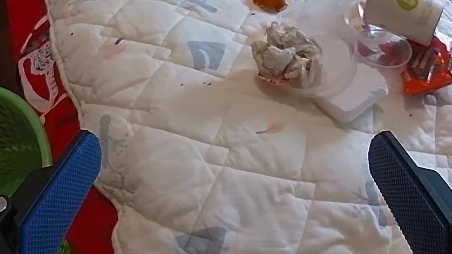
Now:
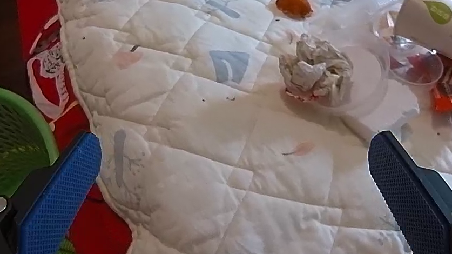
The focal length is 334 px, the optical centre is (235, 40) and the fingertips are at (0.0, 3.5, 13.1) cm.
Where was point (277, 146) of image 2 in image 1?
[251, 125]
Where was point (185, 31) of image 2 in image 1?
[165, 24]
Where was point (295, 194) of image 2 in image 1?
[268, 169]
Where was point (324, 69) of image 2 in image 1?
[294, 53]
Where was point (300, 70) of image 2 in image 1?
[270, 54]
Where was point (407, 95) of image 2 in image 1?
[376, 77]
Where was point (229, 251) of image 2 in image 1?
[207, 223]
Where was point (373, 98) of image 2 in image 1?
[342, 79]
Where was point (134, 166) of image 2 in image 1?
[118, 146]
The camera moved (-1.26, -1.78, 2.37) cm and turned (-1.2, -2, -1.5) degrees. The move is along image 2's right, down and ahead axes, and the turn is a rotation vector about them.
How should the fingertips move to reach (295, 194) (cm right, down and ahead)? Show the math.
In image 1: (268, 169)
Lens distortion: too large to triangulate
Depth by eye ~ 23.1 cm
Right of the camera ~ 4.5 cm
Down from the camera ~ 11.7 cm
Offset = (right, down, depth) - fingertips = (4.5, 11.7, 23.1) - (0.0, 3.5, 13.1) = (4.5, 8.2, 10.0) cm
Is that point where the fingertips would close? no
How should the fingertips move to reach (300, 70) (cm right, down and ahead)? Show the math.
In image 1: (270, 54)
Lens distortion: small
Without the rotation = (270, 54) rotated by (1.2, 2, 1.5) degrees = (282, 48)
Disparity in y = 48 - 70 = -22 px
Pixels from centre = 48 - 40 = 8 px
Depth = (focal length * move down - pixels from centre * move ahead) / disparity = (334 * (-1.78) - 8 * 2.37) / (-22) = (-594.52 - 18.96) / (-22) = -613.48 / (-22) = 27.9 cm
Right of the camera = (x - centre x) * depth / focal length = (300 - 235) * 27.9 / 334 = 5.4 cm
Down from the camera = (y - centre y) * depth / focal length = (70 - 40) * 27.9 / 334 = 2.5 cm
Offset = (right, down, depth) - fingertips = (5.4, 2.5, 27.9) - (0.0, 3.5, 13.1) = (5.4, -1.0, 14.8) cm
Is that point where the fingertips would close? no
